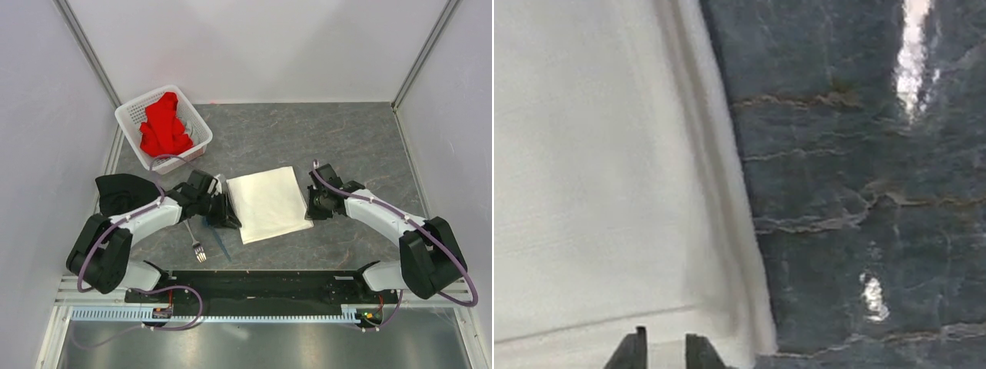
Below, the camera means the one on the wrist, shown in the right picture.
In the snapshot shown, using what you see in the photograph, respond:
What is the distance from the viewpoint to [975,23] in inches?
5.57

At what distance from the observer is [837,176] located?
0.157 meters

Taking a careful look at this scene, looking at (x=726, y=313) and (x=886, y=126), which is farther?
(x=726, y=313)

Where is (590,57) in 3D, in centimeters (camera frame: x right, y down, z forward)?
(-3.6, -3.0, 15.2)

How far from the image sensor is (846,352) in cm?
17.6

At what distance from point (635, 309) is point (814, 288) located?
0.051 metres

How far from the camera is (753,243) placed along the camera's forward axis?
0.547ft

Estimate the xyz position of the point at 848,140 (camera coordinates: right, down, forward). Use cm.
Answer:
(2.5, -1.0, 15.4)

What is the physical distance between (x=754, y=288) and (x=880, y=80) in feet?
0.206

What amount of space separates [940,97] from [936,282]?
4.8cm

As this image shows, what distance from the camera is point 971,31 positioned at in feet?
0.467

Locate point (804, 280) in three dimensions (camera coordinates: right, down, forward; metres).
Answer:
(0.017, 0.026, 0.169)

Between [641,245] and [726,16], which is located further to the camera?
[641,245]

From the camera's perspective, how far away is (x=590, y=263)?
17.2cm

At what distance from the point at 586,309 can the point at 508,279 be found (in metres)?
0.024

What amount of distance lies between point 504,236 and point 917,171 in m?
0.111

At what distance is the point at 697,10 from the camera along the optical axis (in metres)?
0.147

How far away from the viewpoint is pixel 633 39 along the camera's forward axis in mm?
150

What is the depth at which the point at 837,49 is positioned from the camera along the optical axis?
0.147m

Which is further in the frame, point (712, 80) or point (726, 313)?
point (726, 313)

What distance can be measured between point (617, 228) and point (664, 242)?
0.013m
